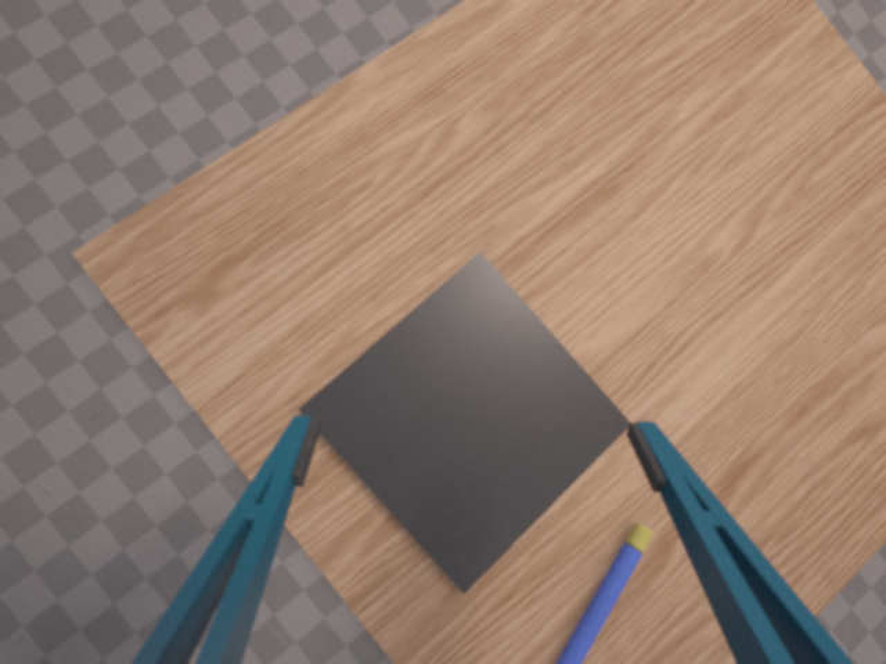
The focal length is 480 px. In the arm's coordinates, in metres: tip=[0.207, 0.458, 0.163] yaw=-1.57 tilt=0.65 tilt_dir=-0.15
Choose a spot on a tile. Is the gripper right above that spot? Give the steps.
Tile: pixel (467, 421)
Spot straight below the gripper: (438, 406)
Offset right in the picture ≈ 0.012 m
Offset up in the picture ≈ -0.005 m
Picture right, in the arm's axes = (cos(yaw), sin(yaw)) = (cos(-1.57), sin(-1.57)) = (0.001, -1.000)
Picture up, in the arm's axes = (-sin(yaw), cos(yaw)) = (1.000, 0.001)
Move = offset right · picture right + offset up · picture up = 0.012 · (0.001, -1.000) + (-0.005) · (1.000, 0.001) = (-0.005, -0.012) m
Goal = tip + move = (0.207, 0.458) + (-0.005, -0.012) = (0.202, 0.446) m
Length of the move = √((-0.005)² + (-0.012)²) = 0.013 m
Lined up (within 0.02 m)? 0.013 < 0.02, so yes
